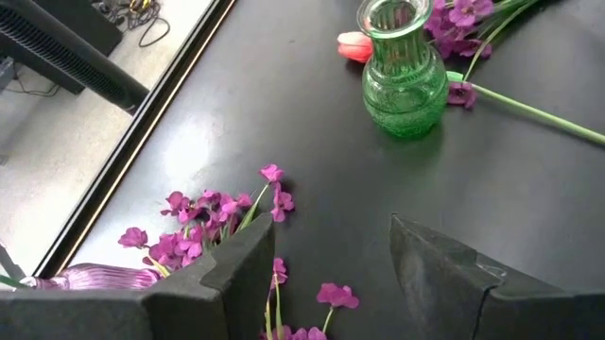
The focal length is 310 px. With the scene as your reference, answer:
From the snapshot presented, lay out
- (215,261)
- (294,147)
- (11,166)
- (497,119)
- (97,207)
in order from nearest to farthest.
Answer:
(215,261) < (497,119) < (294,147) < (97,207) < (11,166)

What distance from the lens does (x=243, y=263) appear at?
6.8 centimetres

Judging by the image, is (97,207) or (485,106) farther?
(97,207)

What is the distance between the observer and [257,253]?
0.077 metres

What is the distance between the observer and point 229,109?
1.366 feet

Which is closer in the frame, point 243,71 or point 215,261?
point 215,261

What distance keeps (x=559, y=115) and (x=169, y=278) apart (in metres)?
0.325

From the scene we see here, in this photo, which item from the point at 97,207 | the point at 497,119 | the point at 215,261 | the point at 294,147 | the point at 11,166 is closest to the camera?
the point at 215,261

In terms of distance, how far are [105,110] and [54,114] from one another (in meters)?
0.591

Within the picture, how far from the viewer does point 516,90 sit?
0.928 feet

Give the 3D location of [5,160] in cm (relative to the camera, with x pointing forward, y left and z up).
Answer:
(230.7, 228.2, 9.7)

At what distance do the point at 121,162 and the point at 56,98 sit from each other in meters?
2.641

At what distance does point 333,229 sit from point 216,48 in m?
0.353

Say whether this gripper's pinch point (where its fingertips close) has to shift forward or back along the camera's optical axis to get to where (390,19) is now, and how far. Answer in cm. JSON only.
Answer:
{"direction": "forward", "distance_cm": 10.8}

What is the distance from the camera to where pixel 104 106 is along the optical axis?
2096 millimetres

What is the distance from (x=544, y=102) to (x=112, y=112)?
234.4 cm

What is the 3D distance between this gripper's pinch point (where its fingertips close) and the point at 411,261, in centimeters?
3.1

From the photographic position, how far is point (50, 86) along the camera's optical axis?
8.066 ft

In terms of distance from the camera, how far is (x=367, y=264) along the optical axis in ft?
0.890

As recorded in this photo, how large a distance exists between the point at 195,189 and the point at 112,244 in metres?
0.135

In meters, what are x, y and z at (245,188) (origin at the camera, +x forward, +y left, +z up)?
(0.353, 0.069, -0.018)

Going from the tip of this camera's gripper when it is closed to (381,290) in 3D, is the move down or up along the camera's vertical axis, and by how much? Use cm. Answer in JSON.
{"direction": "down", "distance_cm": 8.1}

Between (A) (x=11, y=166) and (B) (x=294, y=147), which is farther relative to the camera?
(A) (x=11, y=166)

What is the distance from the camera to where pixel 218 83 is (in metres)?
0.445

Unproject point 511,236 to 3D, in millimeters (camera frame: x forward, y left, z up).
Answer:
(239, -163, -50)

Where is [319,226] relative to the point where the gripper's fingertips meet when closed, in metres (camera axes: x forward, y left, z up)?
(0.193, -0.005, -0.034)

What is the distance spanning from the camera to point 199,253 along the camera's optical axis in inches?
12.24
